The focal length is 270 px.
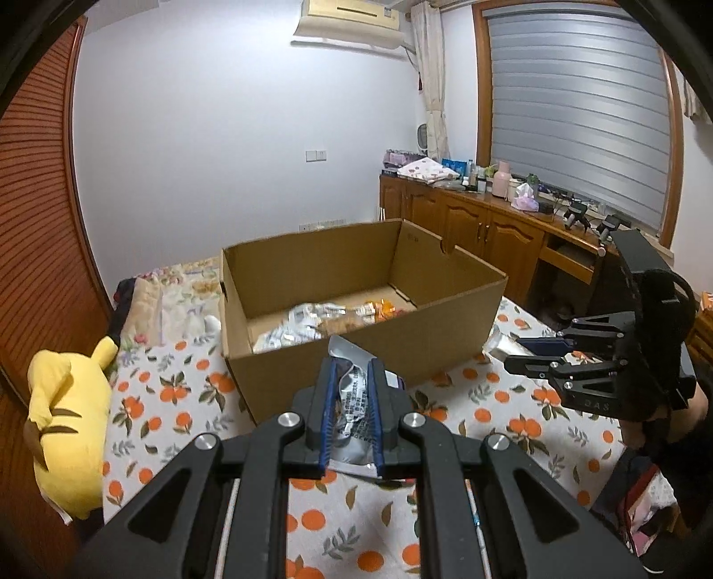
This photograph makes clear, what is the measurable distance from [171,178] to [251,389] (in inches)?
77.44

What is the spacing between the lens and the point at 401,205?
2.111 metres

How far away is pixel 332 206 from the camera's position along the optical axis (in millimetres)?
2197

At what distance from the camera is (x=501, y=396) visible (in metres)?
0.284

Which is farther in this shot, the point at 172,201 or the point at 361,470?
the point at 172,201

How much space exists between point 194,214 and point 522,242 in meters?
2.118

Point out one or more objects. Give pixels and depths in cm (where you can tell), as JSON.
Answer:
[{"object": "box", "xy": [321, 319], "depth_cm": 39.9}, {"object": "wooden sideboard", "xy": [490, 227], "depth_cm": 139.7}, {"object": "yellow plush toy", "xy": [67, 428]}]

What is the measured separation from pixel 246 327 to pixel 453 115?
2.223m

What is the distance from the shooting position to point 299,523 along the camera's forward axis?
0.169m

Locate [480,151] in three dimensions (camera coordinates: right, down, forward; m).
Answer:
(0.924, -1.065, 1.658)

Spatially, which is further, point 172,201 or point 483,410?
point 172,201

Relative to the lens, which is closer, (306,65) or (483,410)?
(483,410)

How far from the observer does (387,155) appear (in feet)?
6.918

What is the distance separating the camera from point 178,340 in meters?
0.729

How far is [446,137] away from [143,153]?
228.6 centimetres

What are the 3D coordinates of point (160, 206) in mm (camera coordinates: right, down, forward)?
(-1386, -637, 1521)

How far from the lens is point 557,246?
1.121 meters

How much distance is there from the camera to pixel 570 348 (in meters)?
0.182
